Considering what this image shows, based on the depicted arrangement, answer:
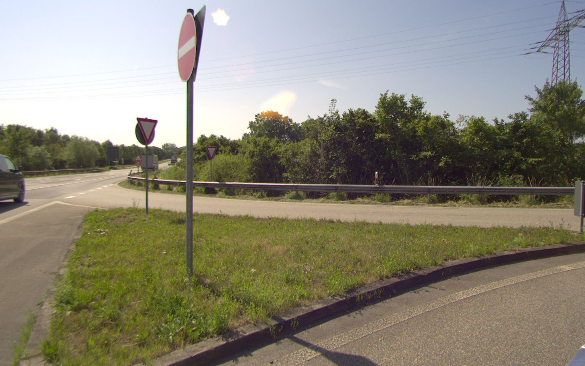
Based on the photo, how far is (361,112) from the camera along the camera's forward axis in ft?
73.9

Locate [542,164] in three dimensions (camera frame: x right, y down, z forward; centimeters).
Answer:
(1644, -120, 2348)

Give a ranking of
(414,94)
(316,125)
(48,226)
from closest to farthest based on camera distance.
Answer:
(48,226) → (414,94) → (316,125)

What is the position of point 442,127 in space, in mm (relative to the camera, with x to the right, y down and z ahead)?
(9371, -3326, 22265)

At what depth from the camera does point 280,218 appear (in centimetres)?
967

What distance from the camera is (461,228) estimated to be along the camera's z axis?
810 centimetres

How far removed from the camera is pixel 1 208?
43.2ft

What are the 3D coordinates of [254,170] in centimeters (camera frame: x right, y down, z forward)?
(-295, -99, 2824)

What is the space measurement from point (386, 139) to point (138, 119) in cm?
1453

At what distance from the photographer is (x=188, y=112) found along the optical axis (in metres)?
4.19

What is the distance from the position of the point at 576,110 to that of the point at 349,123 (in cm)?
1608

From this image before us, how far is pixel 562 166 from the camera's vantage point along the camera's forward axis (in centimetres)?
2477

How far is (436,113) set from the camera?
21.8m

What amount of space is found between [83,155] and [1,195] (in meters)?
70.5

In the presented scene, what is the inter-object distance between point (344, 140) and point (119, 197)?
1369cm

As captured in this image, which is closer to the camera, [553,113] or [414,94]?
[414,94]

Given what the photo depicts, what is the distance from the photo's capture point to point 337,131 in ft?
70.7

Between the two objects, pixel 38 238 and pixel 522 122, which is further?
pixel 522 122

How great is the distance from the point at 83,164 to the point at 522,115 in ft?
253

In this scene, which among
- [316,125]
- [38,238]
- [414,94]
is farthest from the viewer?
[316,125]

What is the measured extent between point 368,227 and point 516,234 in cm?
305

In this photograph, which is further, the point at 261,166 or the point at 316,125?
the point at 261,166

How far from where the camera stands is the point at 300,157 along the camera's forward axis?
24.5 metres
